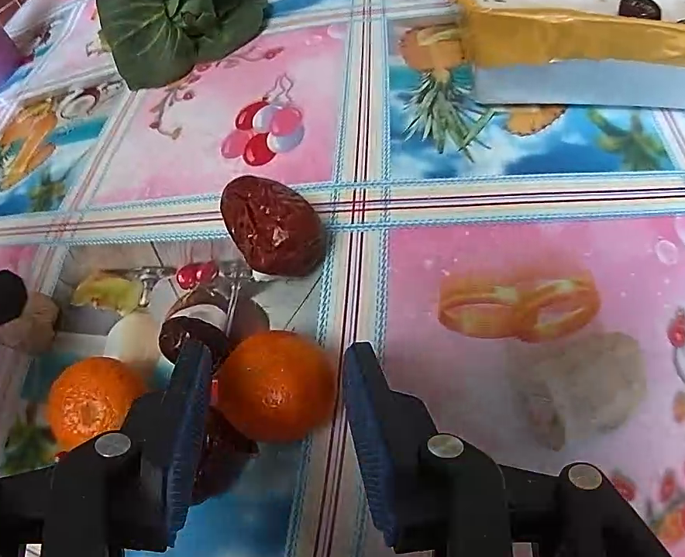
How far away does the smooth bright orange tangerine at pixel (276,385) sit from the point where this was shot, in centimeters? The smooth bright orange tangerine at pixel (276,385) sits about 12.2 centimeters away.
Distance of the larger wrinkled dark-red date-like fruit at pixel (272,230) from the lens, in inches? Its depth is about 5.9 inches.
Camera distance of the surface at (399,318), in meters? The surface at (399,318) sits about 0.151 meters away.
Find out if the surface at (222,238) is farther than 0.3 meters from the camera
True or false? false
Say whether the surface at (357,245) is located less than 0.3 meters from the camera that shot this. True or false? true
